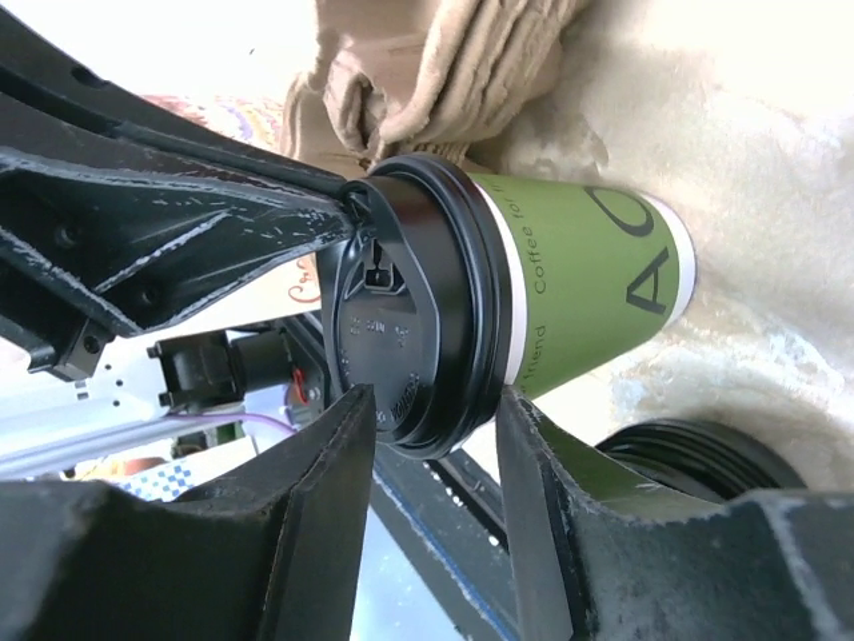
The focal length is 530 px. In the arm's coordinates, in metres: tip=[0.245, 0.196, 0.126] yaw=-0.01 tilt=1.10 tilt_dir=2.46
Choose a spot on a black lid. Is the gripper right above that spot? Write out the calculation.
Black lid: pixel (416, 290)
Where the gripper would land: (432, 391)
Error right in the image ≈ 0.007 m (as if seen from straight overhead; perspective puts the point's pixel left of the landing spot)
Error up in the image ≈ 0.032 m
Image right, in the arm's axes = (cos(yaw), sin(yaw)) = (cos(-0.01), sin(-0.01)) = (1.000, -0.010)
Image up, in the arm's axes = (-sin(yaw), cos(yaw)) = (0.010, 1.000)
Move = error right · image right + error up · image up = 0.007 · (1.000, -0.010) + 0.032 · (0.010, 1.000) = (0.007, 0.032) m
Goal = tip + move = (0.245, 0.196) + (0.007, 0.032) = (0.252, 0.228) m
Distance to move = √(0.007² + 0.032²) = 0.033 m
Lined up (within 0.02 m)? 0.033 ≥ 0.02, so no
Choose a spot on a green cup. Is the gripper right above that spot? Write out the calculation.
Green cup: pixel (603, 267)
Where the gripper would land: (432, 391)
Error right in the image ≈ 0.012 m
Error up in the image ≈ 0.032 m
Image right, in the arm's axes = (cos(yaw), sin(yaw)) = (cos(-0.01), sin(-0.01)) = (1.000, -0.010)
Image up, in the arm's axes = (-sin(yaw), cos(yaw)) = (0.010, 1.000)
Move = error right · image right + error up · image up = 0.012 · (1.000, -0.010) + 0.032 · (0.010, 1.000) = (0.012, 0.032) m
Goal = tip + move = (0.245, 0.196) + (0.012, 0.032) = (0.257, 0.228) m
Distance to move = √(0.012² + 0.032²) = 0.034 m
Lined up (within 0.02 m)? 0.034 ≥ 0.02, so no
